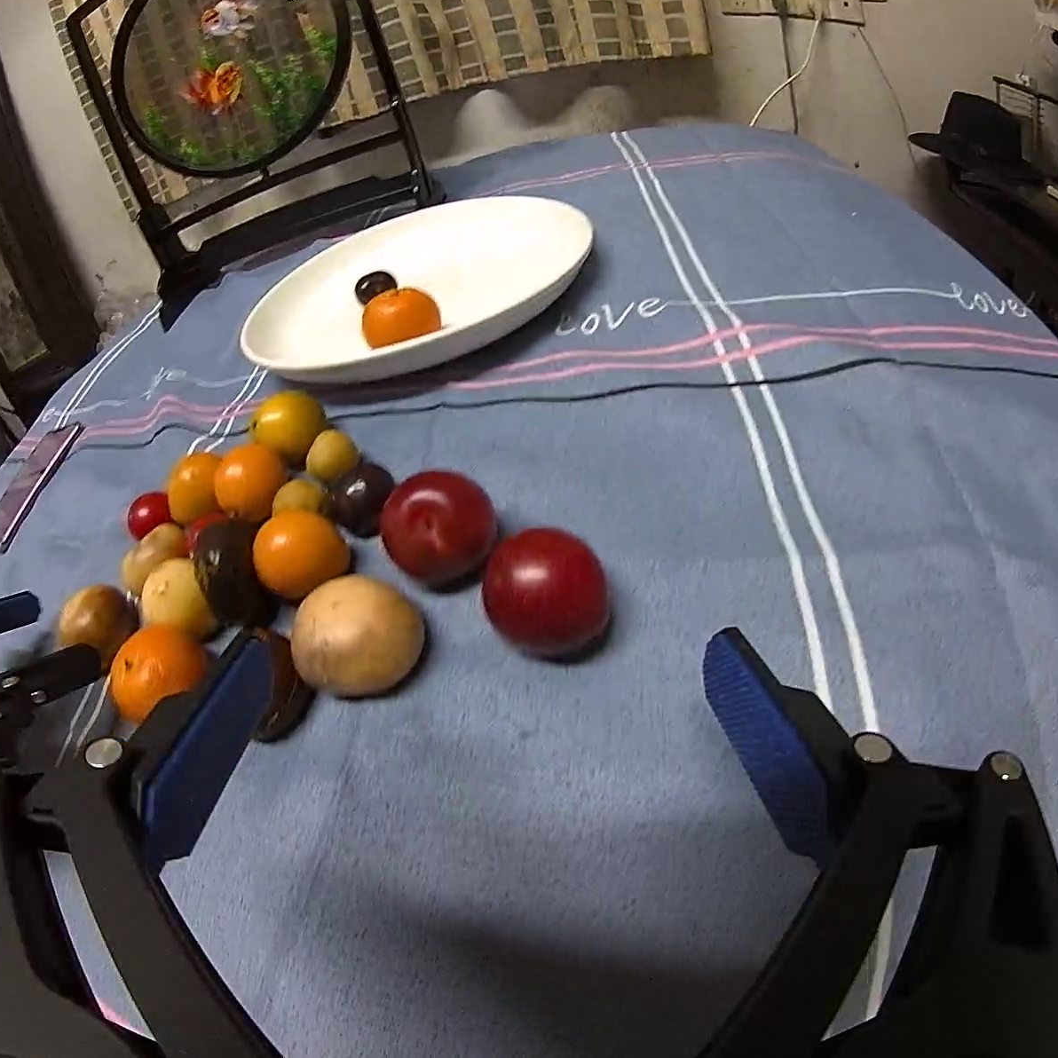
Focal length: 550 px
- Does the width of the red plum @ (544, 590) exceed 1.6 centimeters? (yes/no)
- yes
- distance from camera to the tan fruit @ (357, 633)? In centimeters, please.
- 16.1 centimeters or so.
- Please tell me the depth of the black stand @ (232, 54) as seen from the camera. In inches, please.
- Estimated at 15.7 inches.
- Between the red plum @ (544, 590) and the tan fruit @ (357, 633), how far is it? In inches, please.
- My estimate is 2.3 inches.
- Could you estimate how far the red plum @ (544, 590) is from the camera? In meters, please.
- Its depth is about 0.151 meters.
